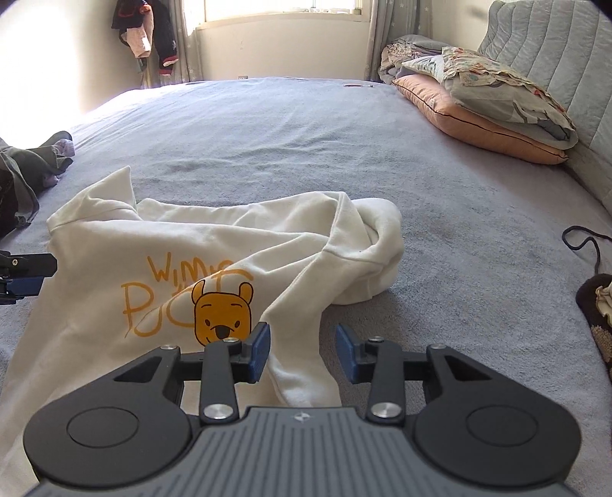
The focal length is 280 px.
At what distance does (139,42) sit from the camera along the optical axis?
57.10 inches

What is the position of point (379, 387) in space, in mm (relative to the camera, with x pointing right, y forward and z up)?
(20, 65, -32)

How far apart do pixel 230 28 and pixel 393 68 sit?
4.636 ft

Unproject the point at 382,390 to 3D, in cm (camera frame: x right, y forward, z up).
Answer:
(2.0, 6.3, -3.3)

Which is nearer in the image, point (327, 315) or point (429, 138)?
point (327, 315)

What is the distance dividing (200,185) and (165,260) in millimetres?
222

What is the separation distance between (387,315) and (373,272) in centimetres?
6.8

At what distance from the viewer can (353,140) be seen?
518 mm

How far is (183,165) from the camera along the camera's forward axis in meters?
0.444

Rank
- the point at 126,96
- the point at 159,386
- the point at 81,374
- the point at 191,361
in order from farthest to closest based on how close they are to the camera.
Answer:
the point at 126,96 → the point at 81,374 → the point at 191,361 → the point at 159,386

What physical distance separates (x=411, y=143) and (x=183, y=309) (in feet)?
1.741

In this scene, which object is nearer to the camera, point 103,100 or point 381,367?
point 381,367

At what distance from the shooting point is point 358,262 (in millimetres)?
176

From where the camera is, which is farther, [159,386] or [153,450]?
[159,386]

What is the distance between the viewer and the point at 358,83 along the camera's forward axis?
44.02 inches

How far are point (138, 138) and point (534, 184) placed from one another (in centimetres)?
93.2

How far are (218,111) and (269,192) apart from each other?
53.9 cm

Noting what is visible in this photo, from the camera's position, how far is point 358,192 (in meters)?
0.367

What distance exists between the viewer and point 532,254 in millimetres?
275

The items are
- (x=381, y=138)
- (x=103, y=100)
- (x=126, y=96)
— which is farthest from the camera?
(x=103, y=100)

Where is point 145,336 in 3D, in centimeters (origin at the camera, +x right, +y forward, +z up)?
(-12.1, 19.1, -6.0)

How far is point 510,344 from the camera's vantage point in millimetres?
195

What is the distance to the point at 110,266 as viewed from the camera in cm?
18.7
